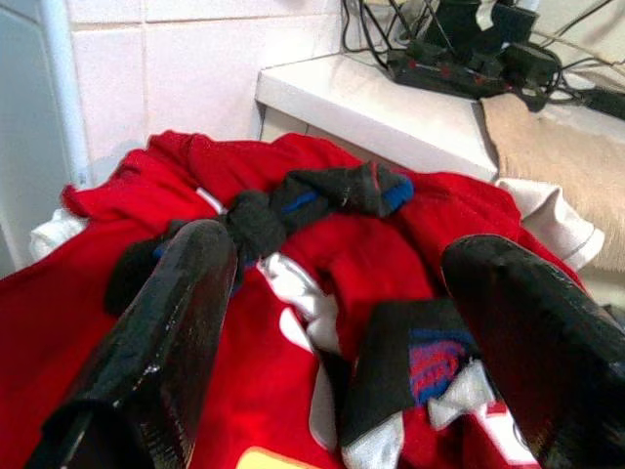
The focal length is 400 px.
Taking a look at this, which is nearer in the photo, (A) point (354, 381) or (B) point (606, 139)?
(A) point (354, 381)

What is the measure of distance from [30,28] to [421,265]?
283mm

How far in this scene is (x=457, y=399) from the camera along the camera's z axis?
18.3 cm

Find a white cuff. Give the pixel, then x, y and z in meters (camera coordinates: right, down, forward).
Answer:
(460, 395), at (0.069, 0.077, 0.183)

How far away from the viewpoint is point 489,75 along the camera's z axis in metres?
0.562

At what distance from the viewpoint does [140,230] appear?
21.8cm

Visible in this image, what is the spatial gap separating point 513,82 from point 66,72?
0.563 meters

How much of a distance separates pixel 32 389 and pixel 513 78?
0.646 metres

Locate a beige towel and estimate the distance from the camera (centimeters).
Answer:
(577, 166), 41.7 centimeters

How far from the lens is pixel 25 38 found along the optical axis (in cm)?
25.4

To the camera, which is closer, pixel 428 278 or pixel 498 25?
pixel 428 278

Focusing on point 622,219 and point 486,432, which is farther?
point 622,219

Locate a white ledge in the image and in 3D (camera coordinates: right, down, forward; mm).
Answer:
[371,103], at (67, -144, 449)

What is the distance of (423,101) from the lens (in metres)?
0.501

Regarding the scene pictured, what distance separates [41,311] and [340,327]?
5.57 inches

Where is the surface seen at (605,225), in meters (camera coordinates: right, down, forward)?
(0.245, -0.004, 0.328)

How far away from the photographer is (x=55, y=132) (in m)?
0.287

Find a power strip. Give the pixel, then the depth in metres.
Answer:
(444, 73), 0.539 metres

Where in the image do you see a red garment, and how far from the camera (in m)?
[323, 264], 0.238 m

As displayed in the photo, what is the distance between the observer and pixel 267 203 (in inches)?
9.51

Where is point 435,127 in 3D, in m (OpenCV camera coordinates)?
(0.134, -0.111, 0.430)

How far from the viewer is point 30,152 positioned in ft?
1.037
